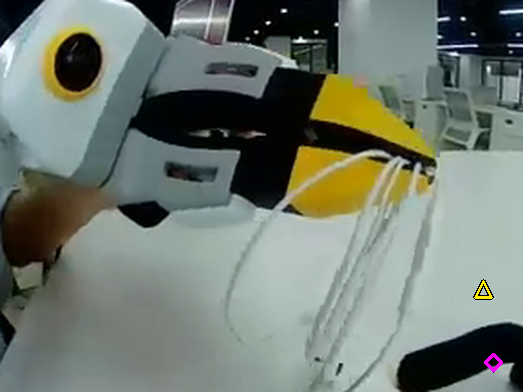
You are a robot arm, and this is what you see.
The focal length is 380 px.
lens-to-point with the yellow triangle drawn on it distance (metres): 0.226
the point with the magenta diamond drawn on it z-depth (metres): 0.130
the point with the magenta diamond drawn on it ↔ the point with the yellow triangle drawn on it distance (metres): 0.111
